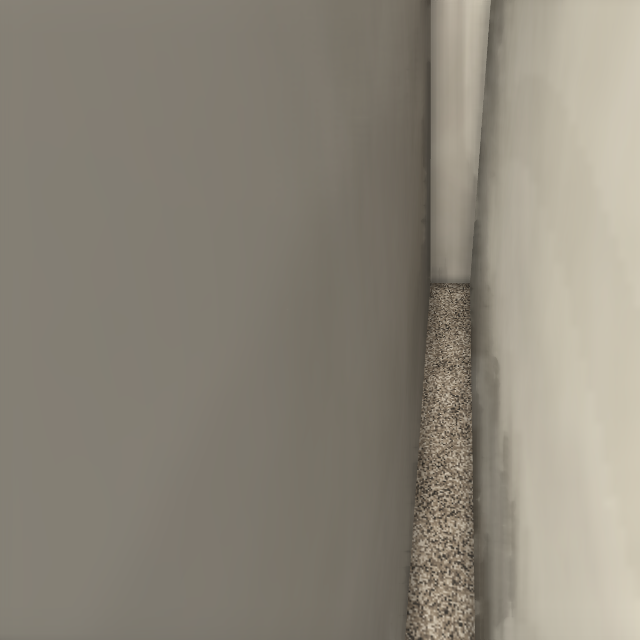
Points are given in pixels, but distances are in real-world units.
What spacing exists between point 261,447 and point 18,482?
9.0cm

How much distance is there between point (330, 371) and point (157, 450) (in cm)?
14.6

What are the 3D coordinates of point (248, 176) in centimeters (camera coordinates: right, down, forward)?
(-2.0, -3.9, 13.3)

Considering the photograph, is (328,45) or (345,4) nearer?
(328,45)

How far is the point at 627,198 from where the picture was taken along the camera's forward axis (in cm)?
18.8

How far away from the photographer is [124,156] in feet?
0.271

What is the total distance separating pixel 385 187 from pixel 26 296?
37.7 cm

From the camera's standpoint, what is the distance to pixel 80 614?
7.6cm

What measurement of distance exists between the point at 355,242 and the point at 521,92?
333 millimetres

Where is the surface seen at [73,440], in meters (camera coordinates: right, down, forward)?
(-0.037, 0.018, 0.073)

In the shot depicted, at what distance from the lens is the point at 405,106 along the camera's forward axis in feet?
1.835

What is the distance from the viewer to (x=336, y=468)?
0.257 metres

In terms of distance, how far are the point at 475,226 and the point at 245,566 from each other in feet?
4.194

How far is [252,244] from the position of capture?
138 mm

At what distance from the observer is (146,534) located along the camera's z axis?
3.64 inches

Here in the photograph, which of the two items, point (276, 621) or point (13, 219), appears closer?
point (13, 219)

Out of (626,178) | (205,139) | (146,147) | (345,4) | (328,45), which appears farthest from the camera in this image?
(345,4)

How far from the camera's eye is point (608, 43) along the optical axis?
21.8 centimetres

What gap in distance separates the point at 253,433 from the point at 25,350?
0.086 meters

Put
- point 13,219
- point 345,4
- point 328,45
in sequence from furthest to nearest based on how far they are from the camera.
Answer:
1. point 345,4
2. point 328,45
3. point 13,219

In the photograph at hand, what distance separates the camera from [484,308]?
0.890m

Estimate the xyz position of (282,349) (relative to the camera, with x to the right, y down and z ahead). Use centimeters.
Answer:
(-1.3, 1.0, 16.6)

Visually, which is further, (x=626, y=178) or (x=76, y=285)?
(x=626, y=178)
